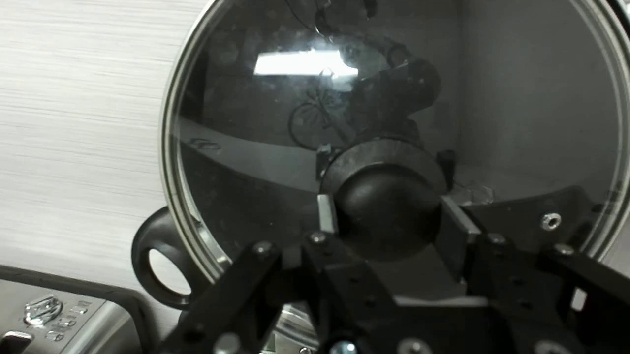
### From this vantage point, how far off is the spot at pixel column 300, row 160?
19.4 cm

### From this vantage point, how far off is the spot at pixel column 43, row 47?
32.1 cm

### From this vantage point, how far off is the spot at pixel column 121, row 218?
38.8 cm

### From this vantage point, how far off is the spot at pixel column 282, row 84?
18.0 cm

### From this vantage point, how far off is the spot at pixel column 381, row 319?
8.2 cm

